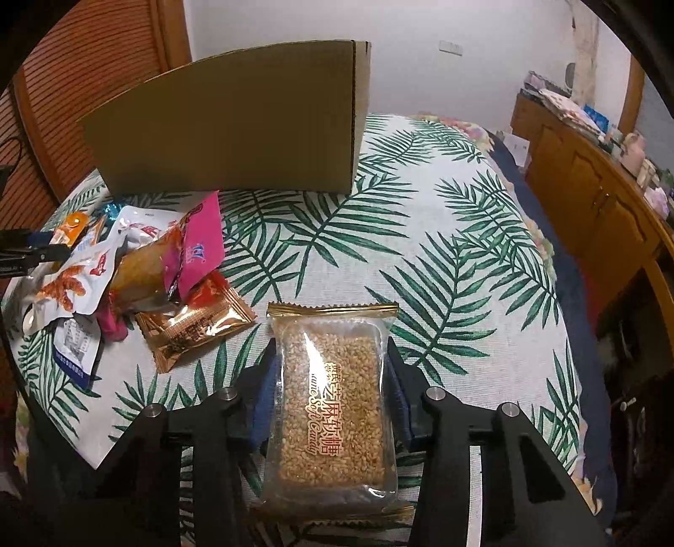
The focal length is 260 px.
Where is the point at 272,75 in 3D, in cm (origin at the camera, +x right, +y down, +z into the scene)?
(-3.6, -13.1, 12.5)

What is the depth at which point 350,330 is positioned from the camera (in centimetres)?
11.0

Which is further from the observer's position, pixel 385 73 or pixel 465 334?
pixel 385 73

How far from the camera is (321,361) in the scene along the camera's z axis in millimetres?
102

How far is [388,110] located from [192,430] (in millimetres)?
2127

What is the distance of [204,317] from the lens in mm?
124

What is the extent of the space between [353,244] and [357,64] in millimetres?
122

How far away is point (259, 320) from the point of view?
0.139 m

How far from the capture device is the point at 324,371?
3.90 inches

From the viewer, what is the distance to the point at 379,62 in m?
1.325

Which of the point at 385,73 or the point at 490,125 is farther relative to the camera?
the point at 490,125

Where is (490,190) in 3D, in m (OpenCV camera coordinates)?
(0.164, -0.090, 0.216)

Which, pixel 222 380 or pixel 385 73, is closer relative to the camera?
pixel 222 380

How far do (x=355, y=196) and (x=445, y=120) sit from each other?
1.185m

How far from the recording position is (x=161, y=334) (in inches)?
4.45

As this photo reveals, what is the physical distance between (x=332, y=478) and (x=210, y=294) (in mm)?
106

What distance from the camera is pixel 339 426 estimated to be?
85mm
